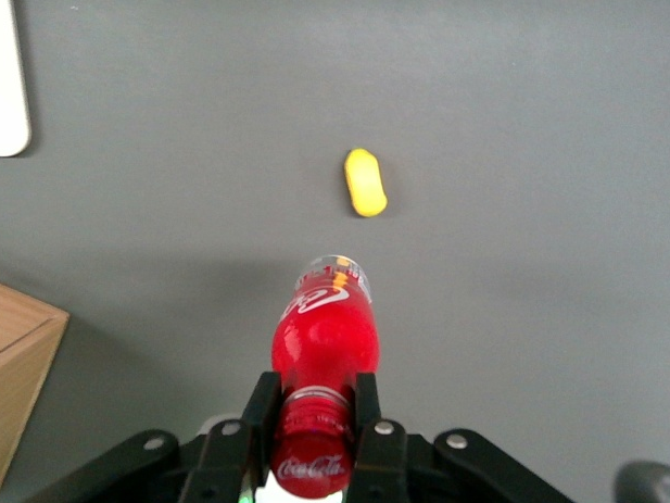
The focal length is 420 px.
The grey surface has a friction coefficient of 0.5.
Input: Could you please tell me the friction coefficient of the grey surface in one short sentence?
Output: The grey surface has a friction coefficient of 0.5.
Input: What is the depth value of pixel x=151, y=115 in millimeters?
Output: Approx. 519 mm
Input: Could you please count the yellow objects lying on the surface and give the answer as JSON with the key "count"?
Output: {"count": 1}
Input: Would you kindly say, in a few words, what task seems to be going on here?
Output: Gripping or moving a bottle
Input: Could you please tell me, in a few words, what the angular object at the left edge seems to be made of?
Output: Wood, it seems
